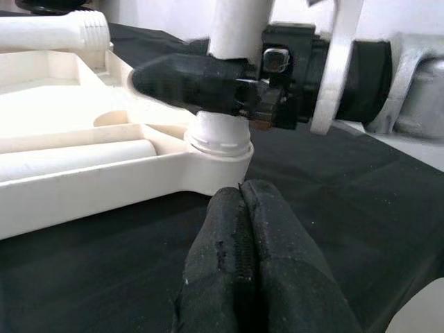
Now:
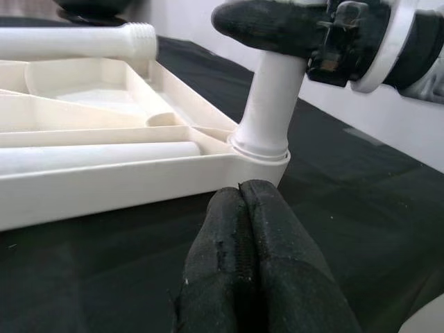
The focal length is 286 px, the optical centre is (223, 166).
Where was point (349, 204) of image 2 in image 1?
[330, 204]
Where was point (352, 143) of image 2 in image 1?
[332, 135]
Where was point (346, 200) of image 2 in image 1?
[326, 199]
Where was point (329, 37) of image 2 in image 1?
moved
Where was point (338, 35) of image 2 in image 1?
moved
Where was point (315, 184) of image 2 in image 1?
[293, 184]
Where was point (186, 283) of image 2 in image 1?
on the gripper
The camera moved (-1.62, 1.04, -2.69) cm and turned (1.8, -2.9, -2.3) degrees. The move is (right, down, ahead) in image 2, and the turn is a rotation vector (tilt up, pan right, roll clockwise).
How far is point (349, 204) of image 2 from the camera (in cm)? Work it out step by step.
Same point in image 1: (330, 204)
Lens distortion: small
Without the rotation = (330, 204) rotated by (-1.8, 2.9, 2.3) degrees = (346, 219)
Parallax in y = 219 − 204 = 15 px
Pixels from centre = 219 − 166 = 53 px
Depth = (focal length × move down − pixels from centre × move ahead) / parallax = (286 × 1.04 − 53 × (-2.69)) / 15 = (297.44 − (-142.57)) / 15 = 440.01 / 15 = 29.3 cm
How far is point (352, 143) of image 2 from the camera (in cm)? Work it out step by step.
Same point in image 1: (332, 135)
Lens distortion: small
Without the rotation = (332, 135) rotated by (-1.8, 2.9, 2.3) degrees = (350, 148)
Parallax in y = 148 − 143 = 5 px, too small to triangulate
Depth by eye ≈ 45.8 cm
